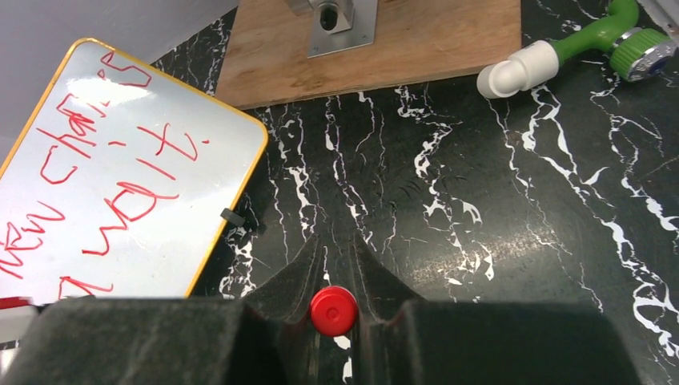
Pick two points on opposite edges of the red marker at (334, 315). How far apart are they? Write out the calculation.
True size ≈ 1.3 cm
Edges: (330, 285), (338, 335)
Size in pixels = sqrt((338 - 330)^2 + (335 - 285)^2) = 51 px
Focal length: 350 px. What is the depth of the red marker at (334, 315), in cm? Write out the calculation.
Distance from the camera = focal length * true size / size in pixels = 350 * 1.3 / 51 = 8.9 cm
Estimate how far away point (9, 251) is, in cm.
42.4
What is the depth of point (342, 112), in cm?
44.9
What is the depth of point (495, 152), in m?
0.349
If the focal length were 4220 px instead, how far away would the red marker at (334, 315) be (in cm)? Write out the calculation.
Distance from the camera = focal length * true size / size in pixels = 4220 * 1.3 / 51 = 107.6 cm
